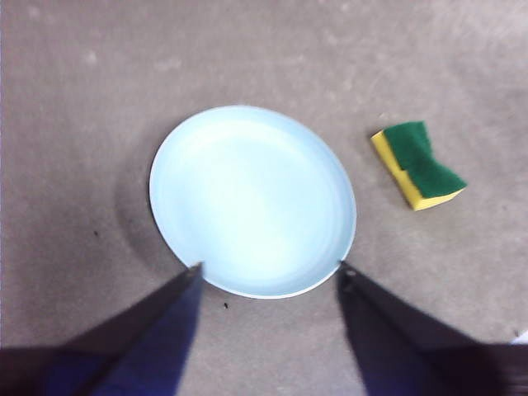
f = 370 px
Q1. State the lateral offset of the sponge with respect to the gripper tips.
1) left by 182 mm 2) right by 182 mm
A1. 2

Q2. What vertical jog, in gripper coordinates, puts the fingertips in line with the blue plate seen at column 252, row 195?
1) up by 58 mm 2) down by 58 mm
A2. 2

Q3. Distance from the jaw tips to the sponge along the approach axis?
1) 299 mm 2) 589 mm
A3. 1

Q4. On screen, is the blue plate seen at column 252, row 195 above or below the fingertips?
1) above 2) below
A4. 1

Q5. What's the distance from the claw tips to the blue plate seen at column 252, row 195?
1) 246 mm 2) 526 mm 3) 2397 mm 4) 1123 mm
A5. 1

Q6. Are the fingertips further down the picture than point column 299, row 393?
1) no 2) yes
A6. 1

